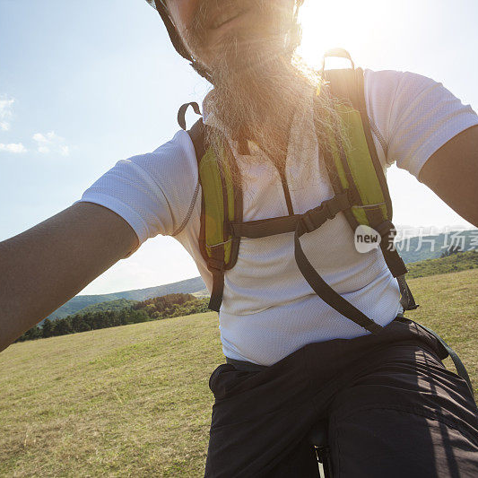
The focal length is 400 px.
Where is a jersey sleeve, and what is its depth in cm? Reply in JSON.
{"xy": [413, 117], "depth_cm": 61.3}
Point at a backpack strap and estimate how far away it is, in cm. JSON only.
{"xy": [363, 169], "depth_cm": 65.3}
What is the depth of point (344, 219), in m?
0.666
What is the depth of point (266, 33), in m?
0.768
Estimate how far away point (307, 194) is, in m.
0.682
